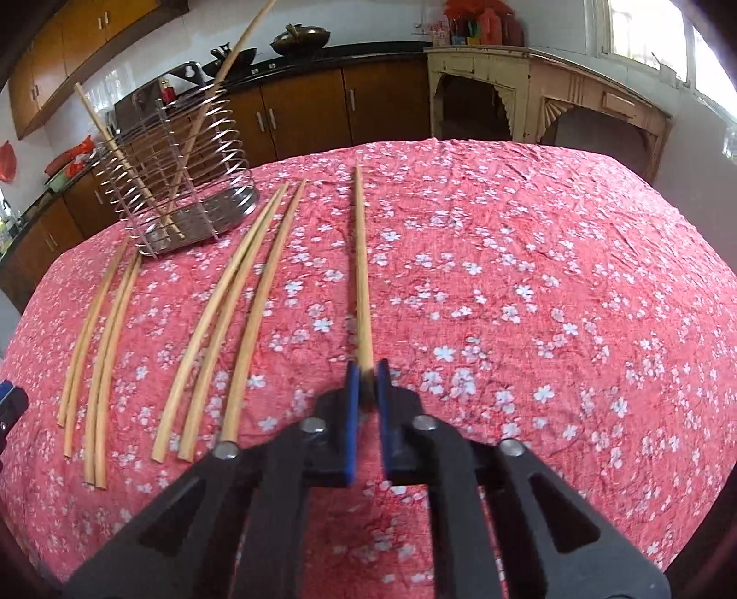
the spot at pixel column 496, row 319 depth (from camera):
142 millimeters
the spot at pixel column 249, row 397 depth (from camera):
124 millimeters
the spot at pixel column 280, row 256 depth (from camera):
193 millimeters
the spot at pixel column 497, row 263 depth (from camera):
169 millimeters
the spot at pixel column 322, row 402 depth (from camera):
93 millimeters
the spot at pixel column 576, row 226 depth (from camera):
192 millimeters
